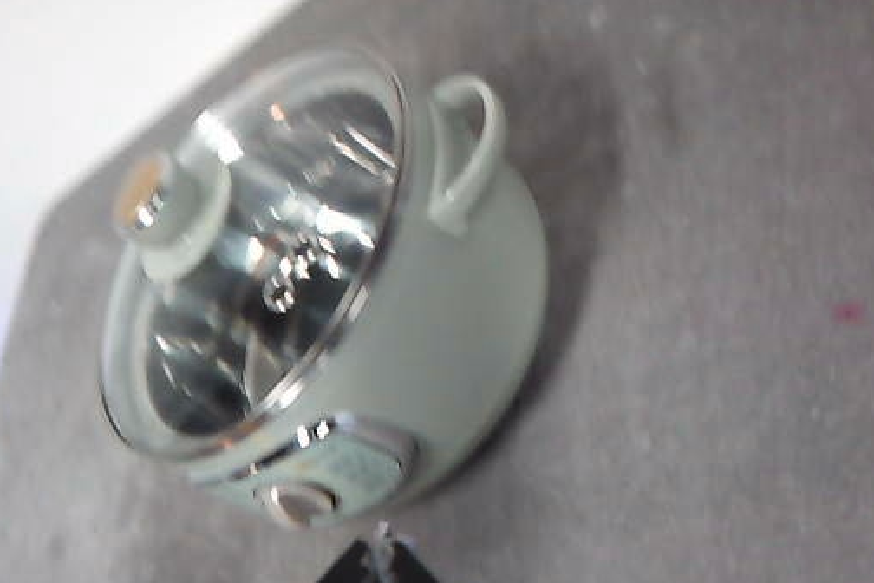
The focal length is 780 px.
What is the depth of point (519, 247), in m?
0.389
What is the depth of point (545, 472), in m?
0.399
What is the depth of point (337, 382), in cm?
34.1
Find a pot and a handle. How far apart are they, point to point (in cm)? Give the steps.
Pot: at (314, 398), depth ≈ 34.2 cm
Handle: at (453, 198), depth ≈ 33.5 cm
Gap across the image ≈ 10.4 cm
Depth gap = 34.2 - 33.5 = 0.7 cm
Total distance = √(gap across the image² + depth gap²) = √(10.4² + 0.7²) = 10.4 cm
